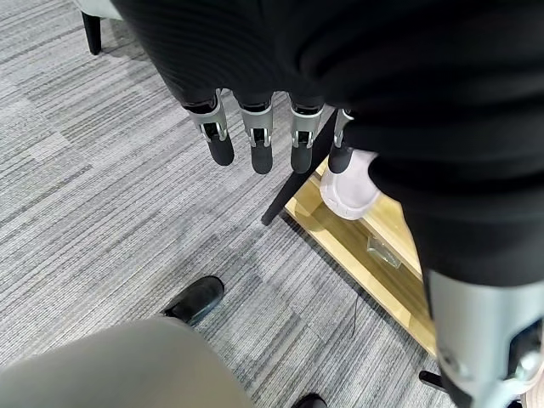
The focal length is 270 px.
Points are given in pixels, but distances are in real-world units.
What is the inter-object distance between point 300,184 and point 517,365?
1.059 feet

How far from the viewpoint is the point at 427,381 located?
578 millimetres

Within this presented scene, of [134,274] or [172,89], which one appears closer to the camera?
[172,89]

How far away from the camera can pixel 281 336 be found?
1.810 feet

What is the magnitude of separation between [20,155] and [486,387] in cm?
73.4

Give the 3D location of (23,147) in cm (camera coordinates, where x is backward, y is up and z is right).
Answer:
(-52.4, 14.2, -50.2)

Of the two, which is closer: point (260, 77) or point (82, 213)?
point (260, 77)

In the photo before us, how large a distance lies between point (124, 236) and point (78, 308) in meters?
0.14

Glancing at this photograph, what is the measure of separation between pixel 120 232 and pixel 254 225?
0.875ft

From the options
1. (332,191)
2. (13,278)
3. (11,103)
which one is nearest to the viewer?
(332,191)

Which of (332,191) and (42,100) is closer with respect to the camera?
(332,191)

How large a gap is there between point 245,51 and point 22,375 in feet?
0.53

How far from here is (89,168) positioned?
1.785 ft

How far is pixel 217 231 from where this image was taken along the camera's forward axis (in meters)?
0.57

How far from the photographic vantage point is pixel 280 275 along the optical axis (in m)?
0.58

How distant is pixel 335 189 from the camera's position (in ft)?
1.04

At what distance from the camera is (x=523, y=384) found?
71 mm

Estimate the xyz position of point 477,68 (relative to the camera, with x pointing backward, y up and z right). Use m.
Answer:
(-0.042, 0.024, 0.032)

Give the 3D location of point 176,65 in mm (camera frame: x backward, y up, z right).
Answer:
(-81, 46, -31)

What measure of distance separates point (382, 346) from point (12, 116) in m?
0.92

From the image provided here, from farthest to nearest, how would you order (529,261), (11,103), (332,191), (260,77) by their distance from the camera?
1. (11,103)
2. (332,191)
3. (260,77)
4. (529,261)

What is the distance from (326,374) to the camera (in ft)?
1.82

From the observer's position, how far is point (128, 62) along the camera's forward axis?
25.21 inches
